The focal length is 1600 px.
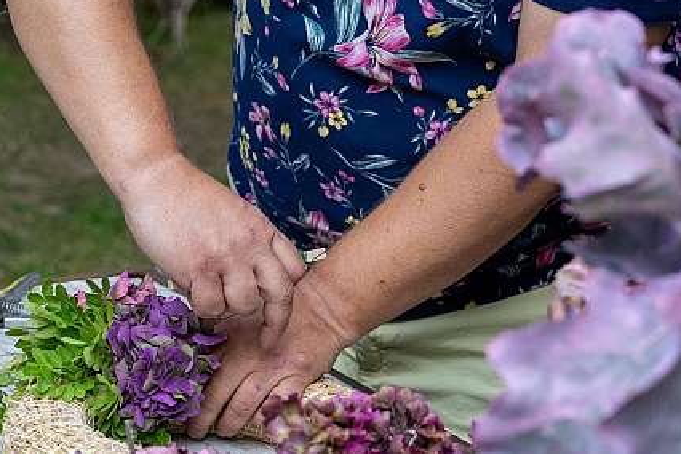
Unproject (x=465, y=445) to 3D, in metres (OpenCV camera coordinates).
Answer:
(0.09, 0.16, 1.18)

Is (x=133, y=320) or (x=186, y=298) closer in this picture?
(x=133, y=320)

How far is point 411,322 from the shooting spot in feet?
5.61

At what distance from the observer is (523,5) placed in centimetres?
141

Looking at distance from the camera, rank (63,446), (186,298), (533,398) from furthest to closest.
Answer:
1. (186,298)
2. (63,446)
3. (533,398)

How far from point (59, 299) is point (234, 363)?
160mm

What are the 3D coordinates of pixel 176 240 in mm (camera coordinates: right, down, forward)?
(-144, 12, 1399)

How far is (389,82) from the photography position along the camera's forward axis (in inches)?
61.2

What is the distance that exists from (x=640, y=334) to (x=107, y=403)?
80 cm

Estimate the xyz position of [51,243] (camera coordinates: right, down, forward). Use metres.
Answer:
(-0.91, 0.05, 5.02)

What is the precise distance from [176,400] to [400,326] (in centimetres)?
46

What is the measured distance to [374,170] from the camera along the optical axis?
1.60 m

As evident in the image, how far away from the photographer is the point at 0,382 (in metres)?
1.40

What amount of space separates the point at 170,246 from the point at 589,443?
0.84 meters

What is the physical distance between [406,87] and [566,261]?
0.32 m

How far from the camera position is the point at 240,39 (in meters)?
1.74

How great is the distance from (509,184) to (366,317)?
0.18m

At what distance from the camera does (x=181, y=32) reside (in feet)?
22.6

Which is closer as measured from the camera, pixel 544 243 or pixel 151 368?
pixel 151 368

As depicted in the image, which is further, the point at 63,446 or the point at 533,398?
the point at 63,446

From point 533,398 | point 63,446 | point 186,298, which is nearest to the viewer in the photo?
point 533,398

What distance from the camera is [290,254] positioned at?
4.69 ft

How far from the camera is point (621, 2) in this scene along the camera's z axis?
1367 millimetres
